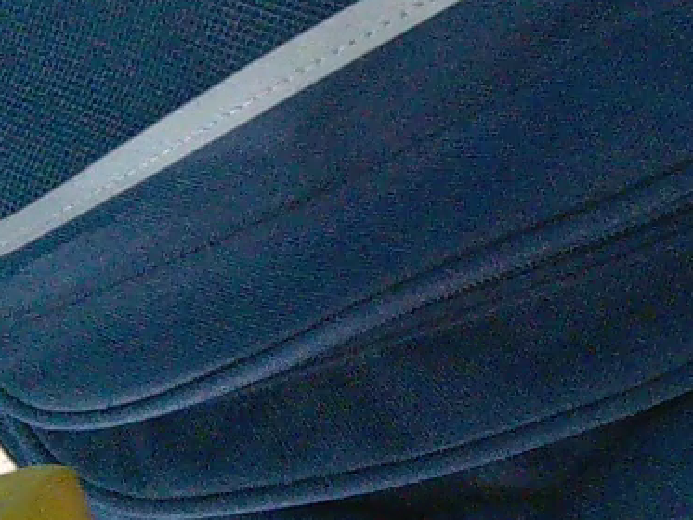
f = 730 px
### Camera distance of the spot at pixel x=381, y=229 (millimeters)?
139 millimeters

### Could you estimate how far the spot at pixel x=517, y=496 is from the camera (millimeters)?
154 millimeters

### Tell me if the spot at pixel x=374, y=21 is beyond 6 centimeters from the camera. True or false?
true

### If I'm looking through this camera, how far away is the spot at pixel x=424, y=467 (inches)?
6 inches

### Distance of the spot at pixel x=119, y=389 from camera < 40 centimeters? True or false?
true

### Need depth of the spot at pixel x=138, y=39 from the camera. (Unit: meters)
0.18 meters

